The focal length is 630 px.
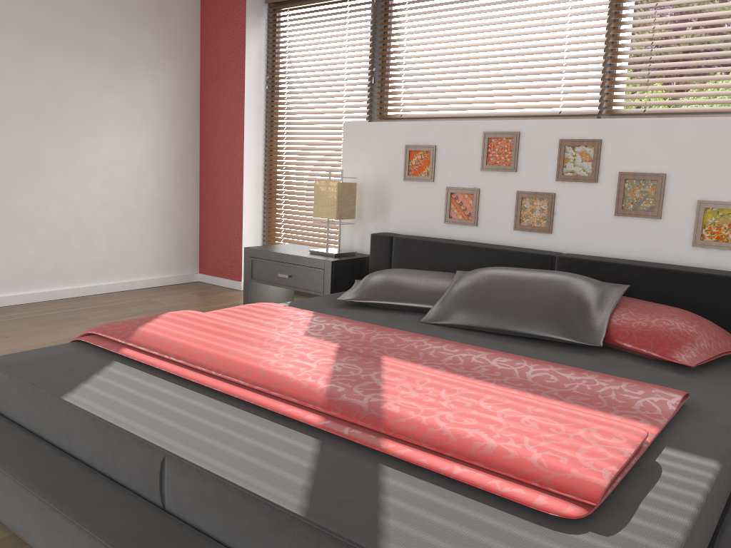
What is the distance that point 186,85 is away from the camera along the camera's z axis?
468 cm

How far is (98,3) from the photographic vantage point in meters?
4.08

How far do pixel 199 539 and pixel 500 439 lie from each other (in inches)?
25.0

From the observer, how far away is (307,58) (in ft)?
14.5

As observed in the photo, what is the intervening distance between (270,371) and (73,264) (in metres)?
3.00

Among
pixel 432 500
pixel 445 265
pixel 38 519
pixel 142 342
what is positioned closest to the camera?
pixel 432 500

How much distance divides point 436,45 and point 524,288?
6.46 feet

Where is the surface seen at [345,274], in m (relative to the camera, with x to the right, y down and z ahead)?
(-0.11, 0.00, 3.54)

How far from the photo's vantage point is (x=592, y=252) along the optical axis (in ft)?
9.89

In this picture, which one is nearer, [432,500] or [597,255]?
[432,500]

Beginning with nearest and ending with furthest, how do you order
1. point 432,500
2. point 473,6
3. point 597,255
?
point 432,500, point 597,255, point 473,6

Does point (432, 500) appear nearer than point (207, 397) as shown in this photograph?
Yes

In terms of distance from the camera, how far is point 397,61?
3.97 meters

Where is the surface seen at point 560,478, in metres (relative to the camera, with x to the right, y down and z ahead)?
(0.37, 0.38, 1.19)

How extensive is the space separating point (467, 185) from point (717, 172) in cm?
118

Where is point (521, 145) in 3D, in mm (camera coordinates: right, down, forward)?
(783, -643, 3176)

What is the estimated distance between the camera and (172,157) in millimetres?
4666

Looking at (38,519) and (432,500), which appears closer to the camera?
(432,500)

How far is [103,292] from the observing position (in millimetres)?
4347

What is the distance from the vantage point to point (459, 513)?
1.13 metres

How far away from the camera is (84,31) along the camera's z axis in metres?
4.03

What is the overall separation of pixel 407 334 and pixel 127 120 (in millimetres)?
3049

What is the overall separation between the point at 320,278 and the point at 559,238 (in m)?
1.28
